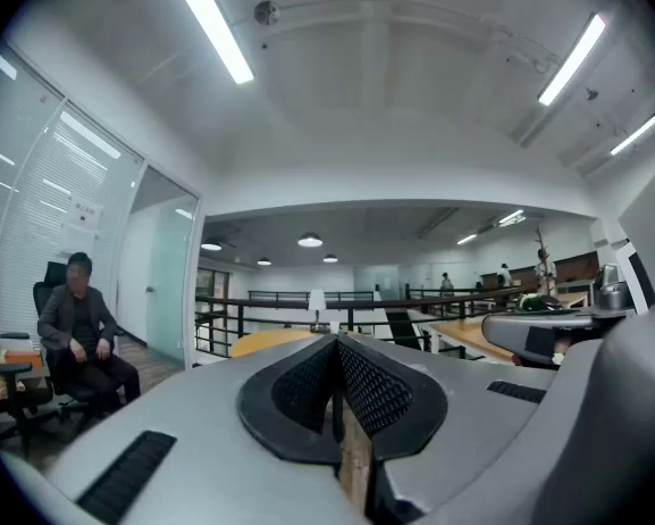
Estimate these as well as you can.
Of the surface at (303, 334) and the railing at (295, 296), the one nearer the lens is the surface at (303, 334).
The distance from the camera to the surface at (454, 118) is 1.78 meters.
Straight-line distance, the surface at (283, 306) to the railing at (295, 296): 5.03 meters.
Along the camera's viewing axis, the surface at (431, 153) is 1.79 meters out.
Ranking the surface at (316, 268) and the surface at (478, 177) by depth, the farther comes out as the surface at (316, 268).
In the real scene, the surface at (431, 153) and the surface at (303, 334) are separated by 2.57 meters, point to point.
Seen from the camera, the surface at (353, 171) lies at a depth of 1.91 meters.
